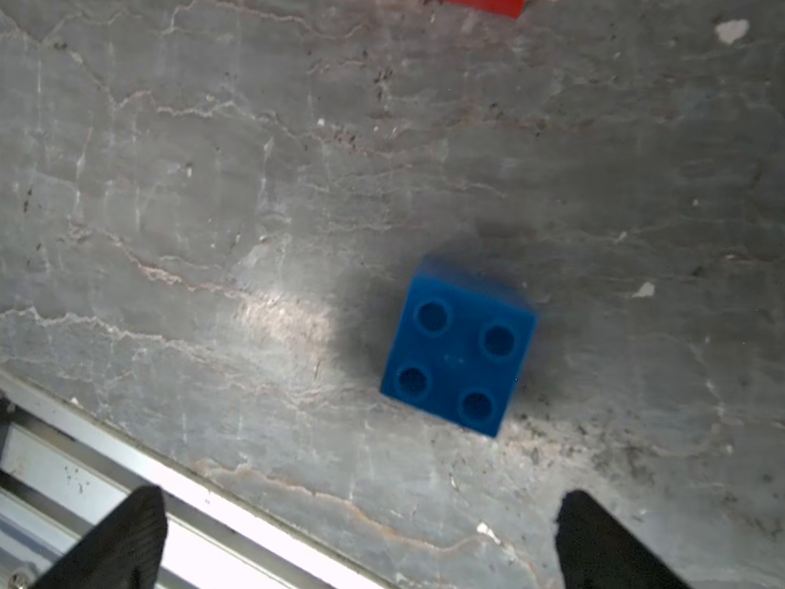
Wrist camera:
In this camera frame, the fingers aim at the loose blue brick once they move up.
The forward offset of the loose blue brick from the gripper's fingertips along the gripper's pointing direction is 1.1 inches.
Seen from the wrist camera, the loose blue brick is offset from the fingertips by 0.8 inches right.
